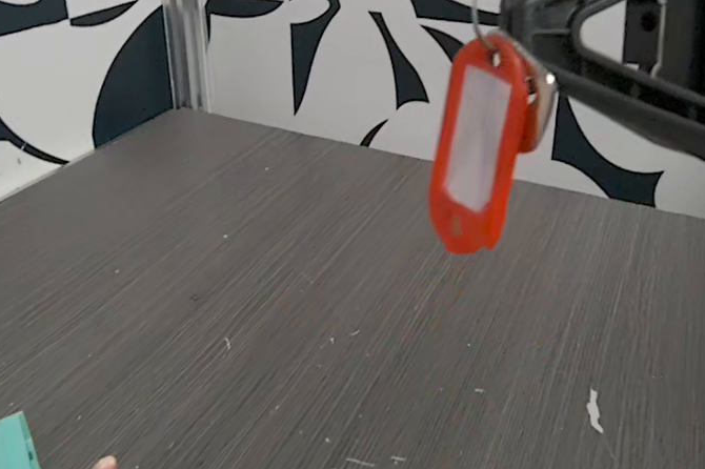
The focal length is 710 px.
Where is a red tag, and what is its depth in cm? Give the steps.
Position in the image: (487, 116)
Edge pixels: (440, 137), (517, 152)
Size in pixels = √((517 - 440)² + (152 - 137)²) = 78 px
Actual size ≈ 1.8 cm
Distance = focal length × actual size / size in pixels = 710 × 1.8 / 78 = 16.4 cm
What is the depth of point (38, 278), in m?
0.562
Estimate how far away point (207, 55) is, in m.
0.922
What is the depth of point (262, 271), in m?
0.573
